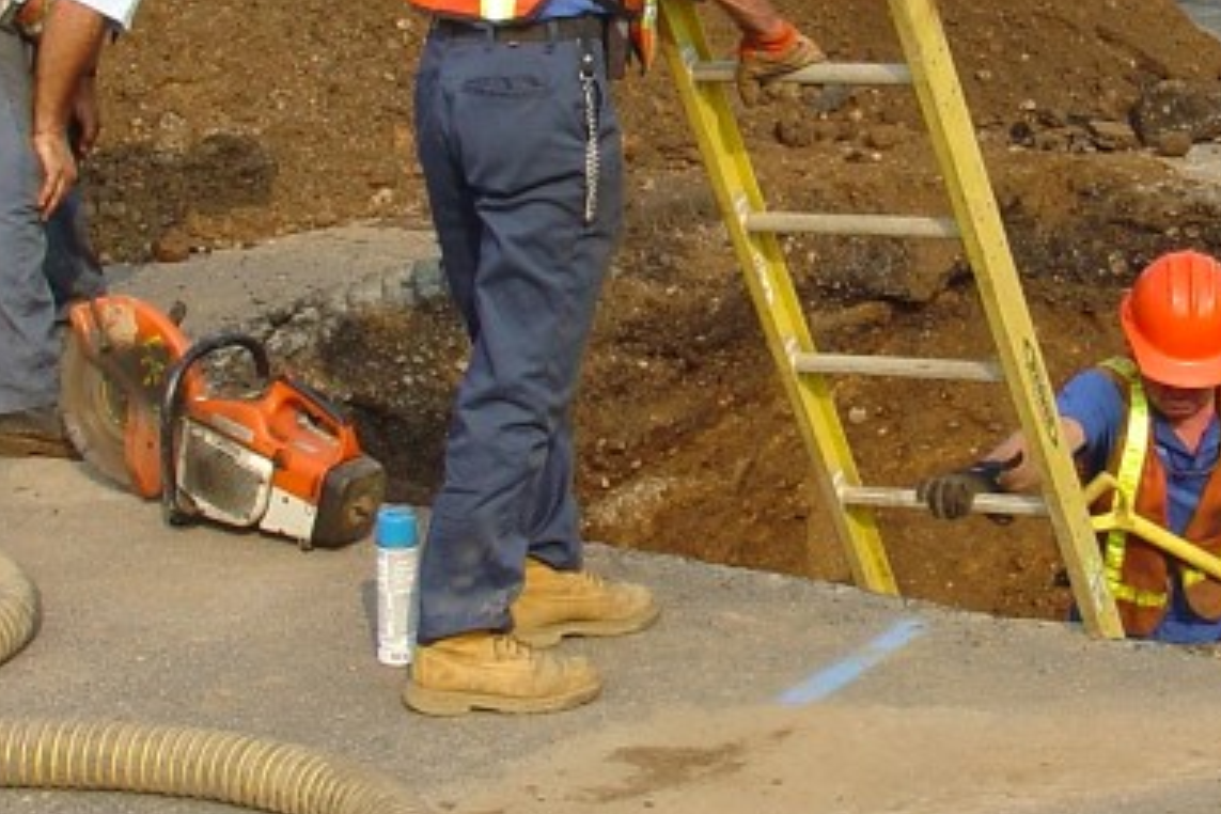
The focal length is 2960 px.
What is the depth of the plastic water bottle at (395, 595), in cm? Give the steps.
Edge pixels: (399, 502), (389, 667)
Actual span ≈ 31.3 cm
Span in the image = sqrt((399 - 389)^2 + (667 - 502)^2) = 165 px
Distance from the camera = focal length * actual span / span in the image = 2960 * 31.3 / 165 = 561.5 cm
